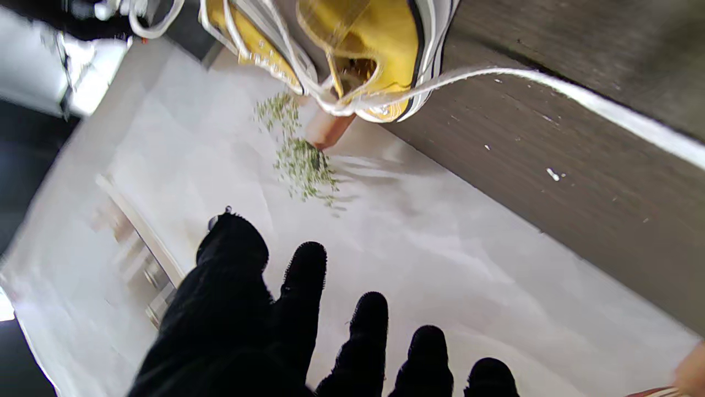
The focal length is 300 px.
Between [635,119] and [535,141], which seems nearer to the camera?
[635,119]

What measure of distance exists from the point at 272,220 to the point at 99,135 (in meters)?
0.583

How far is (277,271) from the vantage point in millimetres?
575

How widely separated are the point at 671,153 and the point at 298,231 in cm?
50.7

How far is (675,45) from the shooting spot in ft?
0.324

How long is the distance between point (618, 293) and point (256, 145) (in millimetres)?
651

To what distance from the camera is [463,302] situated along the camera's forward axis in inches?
18.02

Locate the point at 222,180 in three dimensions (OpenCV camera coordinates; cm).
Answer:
(-26.1, -7.5, 65.9)

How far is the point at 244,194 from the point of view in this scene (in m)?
0.638

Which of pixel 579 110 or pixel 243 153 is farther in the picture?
pixel 243 153

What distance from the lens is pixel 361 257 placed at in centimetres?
53.0

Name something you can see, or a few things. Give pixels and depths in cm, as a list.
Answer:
- sneaker (380, 49): 13.0 cm

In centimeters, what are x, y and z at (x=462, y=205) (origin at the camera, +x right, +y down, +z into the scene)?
(19.2, -1.3, 47.7)

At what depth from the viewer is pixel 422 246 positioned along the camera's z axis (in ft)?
1.618

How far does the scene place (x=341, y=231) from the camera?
0.553 m

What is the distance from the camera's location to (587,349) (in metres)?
0.391

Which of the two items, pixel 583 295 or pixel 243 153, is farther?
pixel 243 153

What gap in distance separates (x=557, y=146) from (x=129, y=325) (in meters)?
0.851
